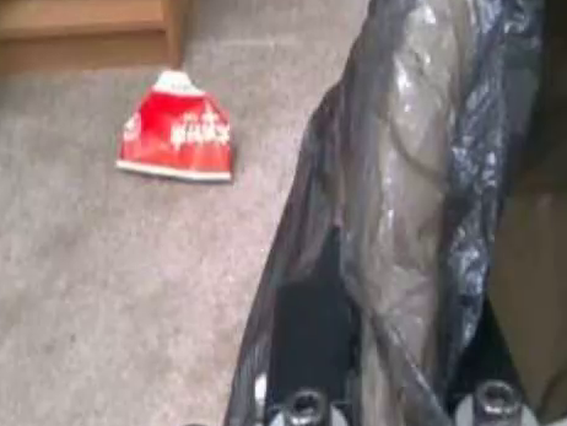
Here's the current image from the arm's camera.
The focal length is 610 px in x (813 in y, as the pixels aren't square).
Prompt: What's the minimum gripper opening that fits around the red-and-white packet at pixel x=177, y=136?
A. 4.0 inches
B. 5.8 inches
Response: B.

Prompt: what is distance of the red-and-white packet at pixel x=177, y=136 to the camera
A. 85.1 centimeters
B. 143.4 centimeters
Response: A.

